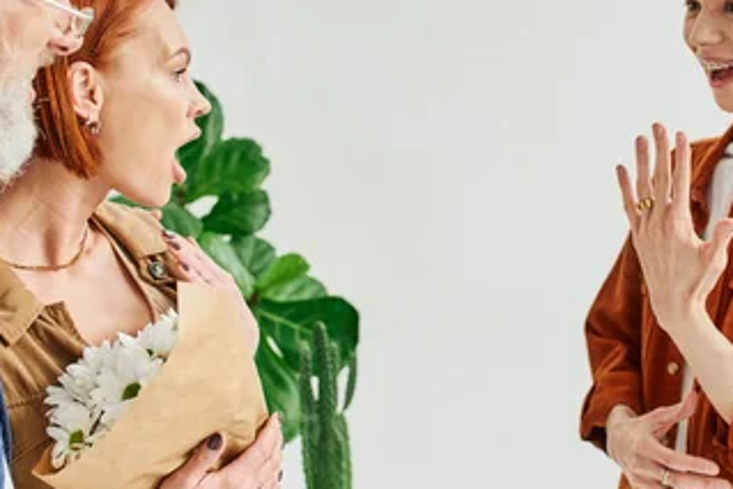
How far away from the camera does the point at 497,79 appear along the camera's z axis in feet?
11.4

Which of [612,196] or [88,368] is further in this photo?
[612,196]

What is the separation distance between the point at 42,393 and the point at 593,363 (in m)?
0.93

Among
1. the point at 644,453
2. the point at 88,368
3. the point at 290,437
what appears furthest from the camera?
the point at 290,437

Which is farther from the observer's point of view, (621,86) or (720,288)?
(621,86)

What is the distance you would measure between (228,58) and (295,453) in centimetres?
122

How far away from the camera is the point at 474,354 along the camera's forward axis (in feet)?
11.7

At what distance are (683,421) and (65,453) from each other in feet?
2.94

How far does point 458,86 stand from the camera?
11.5 feet

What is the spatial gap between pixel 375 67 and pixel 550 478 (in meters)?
1.35

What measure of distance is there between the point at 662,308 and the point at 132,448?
72cm

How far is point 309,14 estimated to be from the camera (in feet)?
11.5

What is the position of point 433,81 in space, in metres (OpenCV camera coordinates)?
(0.20, -0.48, 3.49)

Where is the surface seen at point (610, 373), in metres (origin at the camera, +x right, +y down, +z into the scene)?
(0.39, 0.21, 1.90)

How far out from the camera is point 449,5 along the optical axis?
346cm

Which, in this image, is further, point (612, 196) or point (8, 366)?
point (612, 196)

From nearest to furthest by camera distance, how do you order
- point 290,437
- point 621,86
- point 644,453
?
point 644,453 < point 290,437 < point 621,86

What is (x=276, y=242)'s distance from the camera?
11.7 ft

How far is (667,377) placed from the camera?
1.83m

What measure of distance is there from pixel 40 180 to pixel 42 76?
136 millimetres

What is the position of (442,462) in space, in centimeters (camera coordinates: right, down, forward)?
(23, 66, 362)

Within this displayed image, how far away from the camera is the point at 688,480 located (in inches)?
64.8

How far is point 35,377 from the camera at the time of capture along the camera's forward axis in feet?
4.85
